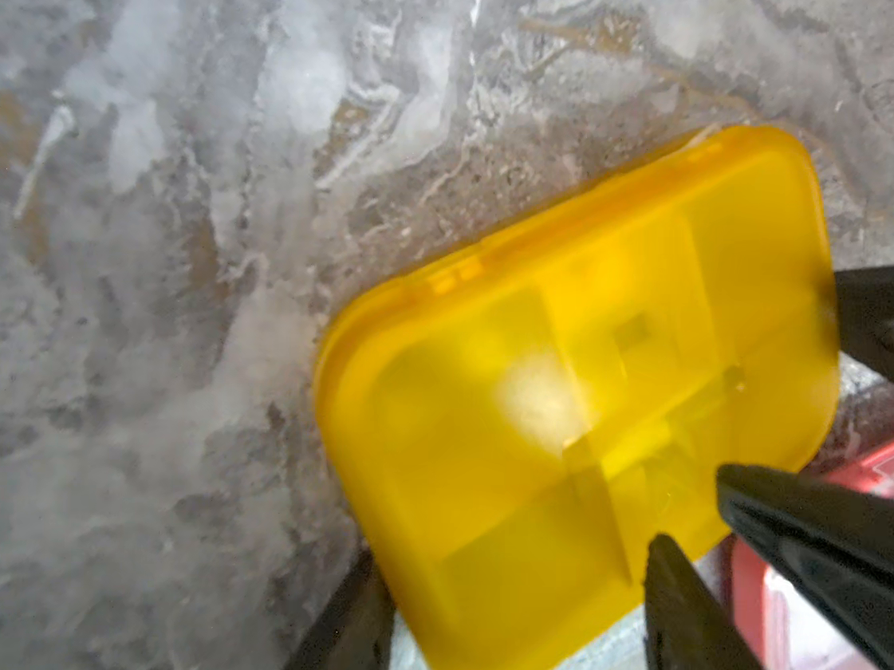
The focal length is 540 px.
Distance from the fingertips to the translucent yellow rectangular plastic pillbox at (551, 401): 3.4cm.
